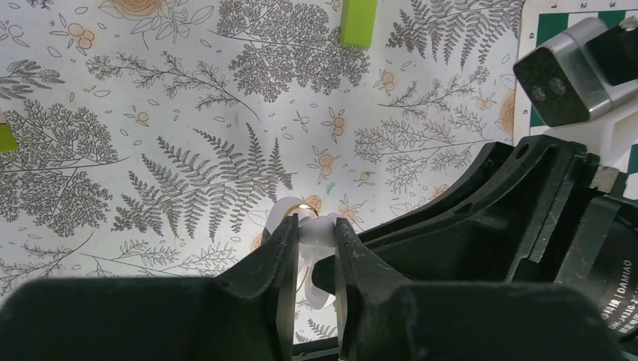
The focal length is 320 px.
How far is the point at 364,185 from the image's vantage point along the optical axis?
0.317 metres

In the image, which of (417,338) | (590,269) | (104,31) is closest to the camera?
(417,338)

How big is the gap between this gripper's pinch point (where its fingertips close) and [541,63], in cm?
13.2

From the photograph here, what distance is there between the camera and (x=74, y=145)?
0.820 feet

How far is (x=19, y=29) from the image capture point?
22.5 cm

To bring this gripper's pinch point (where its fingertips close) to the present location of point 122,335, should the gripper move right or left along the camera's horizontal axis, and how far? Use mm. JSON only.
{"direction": "left", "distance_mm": 17}

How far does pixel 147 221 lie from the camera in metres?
0.277

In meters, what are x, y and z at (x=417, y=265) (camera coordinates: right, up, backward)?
(0.045, -0.038, -0.150)

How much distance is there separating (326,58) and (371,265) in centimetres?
23.2

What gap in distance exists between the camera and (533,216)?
125 millimetres

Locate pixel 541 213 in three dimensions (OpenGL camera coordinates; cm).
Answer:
(8.5, -1.1, -12.4)

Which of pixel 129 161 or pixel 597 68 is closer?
pixel 597 68

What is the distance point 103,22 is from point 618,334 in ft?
1.151

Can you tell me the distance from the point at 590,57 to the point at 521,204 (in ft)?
0.239

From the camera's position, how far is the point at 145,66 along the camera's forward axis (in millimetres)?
248

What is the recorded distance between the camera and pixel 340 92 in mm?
290

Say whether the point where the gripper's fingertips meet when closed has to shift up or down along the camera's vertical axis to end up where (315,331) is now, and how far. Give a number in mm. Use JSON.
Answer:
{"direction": "down", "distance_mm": 139}

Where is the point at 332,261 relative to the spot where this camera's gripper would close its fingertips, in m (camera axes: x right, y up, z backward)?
(0.008, -0.019, -0.010)

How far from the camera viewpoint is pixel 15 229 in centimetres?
25.4

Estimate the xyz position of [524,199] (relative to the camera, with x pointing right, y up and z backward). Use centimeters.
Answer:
(8.3, -0.6, -13.0)

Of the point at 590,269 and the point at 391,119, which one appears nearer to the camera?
the point at 590,269

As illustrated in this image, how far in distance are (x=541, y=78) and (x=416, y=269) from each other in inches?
4.47

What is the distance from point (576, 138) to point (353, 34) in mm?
181

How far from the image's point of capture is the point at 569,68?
0.466 ft

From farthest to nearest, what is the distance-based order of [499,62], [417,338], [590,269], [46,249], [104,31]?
[499,62] → [46,249] → [104,31] → [590,269] → [417,338]

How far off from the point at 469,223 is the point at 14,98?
0.313 meters

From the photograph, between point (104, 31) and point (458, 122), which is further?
point (458, 122)
